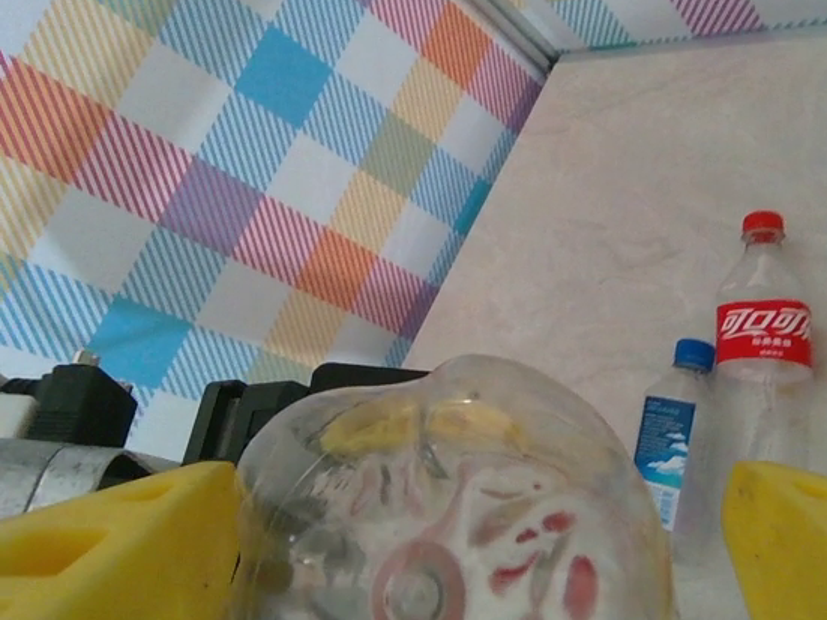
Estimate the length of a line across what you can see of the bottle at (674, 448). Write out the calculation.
Physical span ≈ 15.6 cm
Edge pixels: (674, 352), (675, 559)
Apparent span = √((675 − 674)² + (559 − 352)²) = 207 px
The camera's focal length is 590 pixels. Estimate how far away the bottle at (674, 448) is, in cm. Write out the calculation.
Distance = focal length × physical span ÷ apparent span = 590 × 15.6 ÷ 207 = 44.5 cm
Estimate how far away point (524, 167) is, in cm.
78.4
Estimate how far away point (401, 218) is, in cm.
81.9
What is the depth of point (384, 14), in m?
0.743
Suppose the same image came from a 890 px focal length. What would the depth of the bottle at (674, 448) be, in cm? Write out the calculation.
Distance = focal length × physical span ÷ apparent span = 890 × 15.6 ÷ 207 = 67.1 cm
